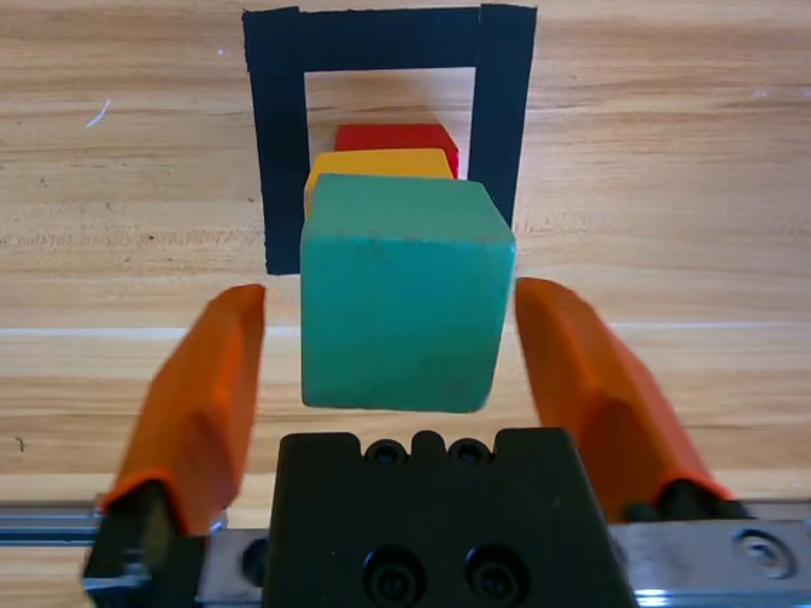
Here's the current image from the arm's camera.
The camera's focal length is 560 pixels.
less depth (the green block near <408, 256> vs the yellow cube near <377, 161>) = the green block
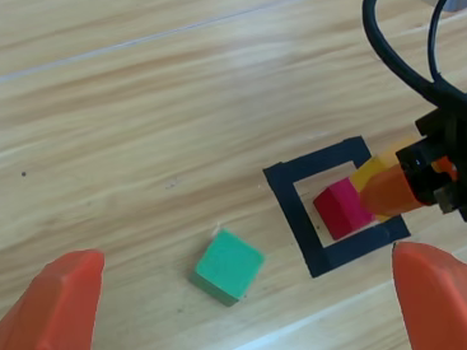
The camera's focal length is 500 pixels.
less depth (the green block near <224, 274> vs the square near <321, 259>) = the green block
